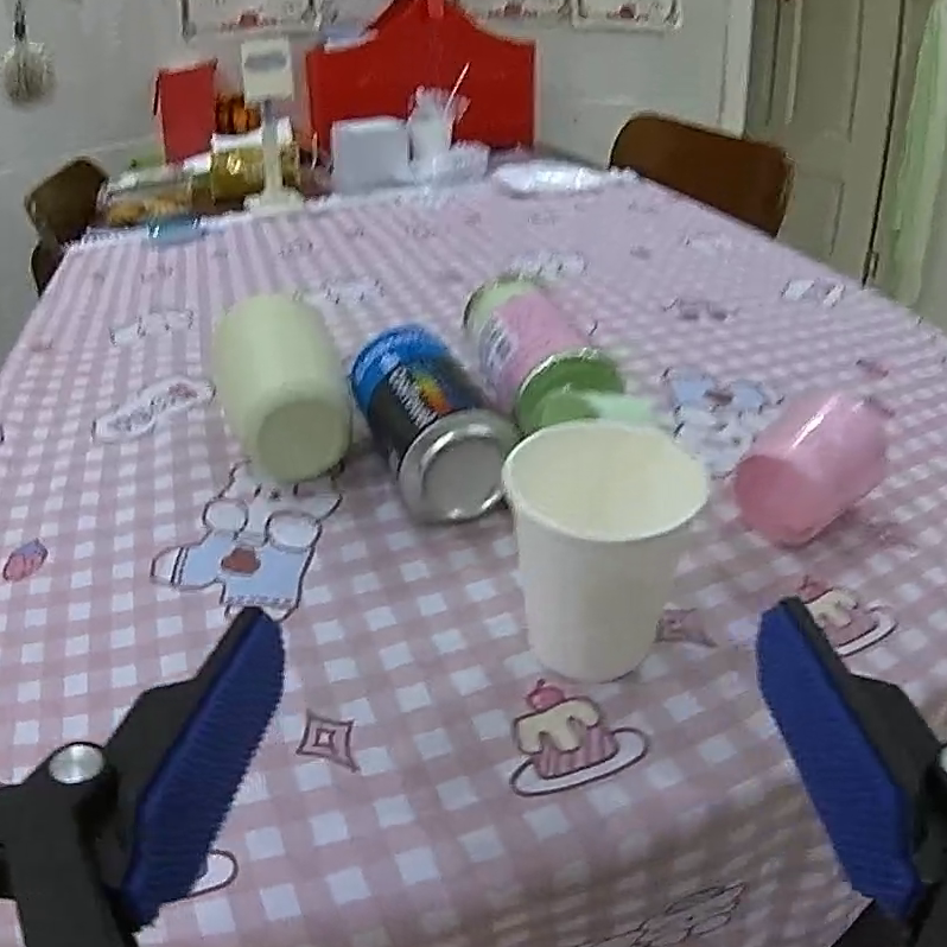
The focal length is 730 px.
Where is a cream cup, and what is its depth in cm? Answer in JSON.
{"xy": [280, 399], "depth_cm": 36.0}
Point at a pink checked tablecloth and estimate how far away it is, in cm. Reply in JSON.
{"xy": [417, 826], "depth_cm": 22.3}
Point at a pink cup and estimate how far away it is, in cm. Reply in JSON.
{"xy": [814, 464], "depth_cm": 33.0}
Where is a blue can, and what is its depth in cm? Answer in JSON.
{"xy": [434, 428], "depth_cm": 33.5}
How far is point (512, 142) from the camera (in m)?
1.31
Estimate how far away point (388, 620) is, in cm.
31.0
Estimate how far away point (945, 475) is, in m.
0.41
